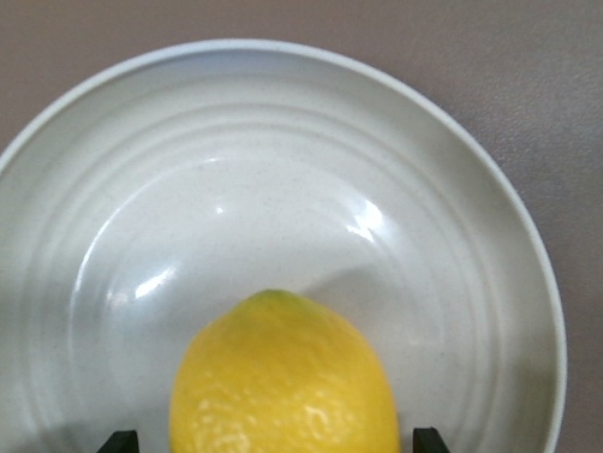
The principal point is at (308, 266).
- camera frame (x right, y down, z forward): where is the lemon relative to the fingertip point, in metres?
= 0.006, -0.024, -0.059
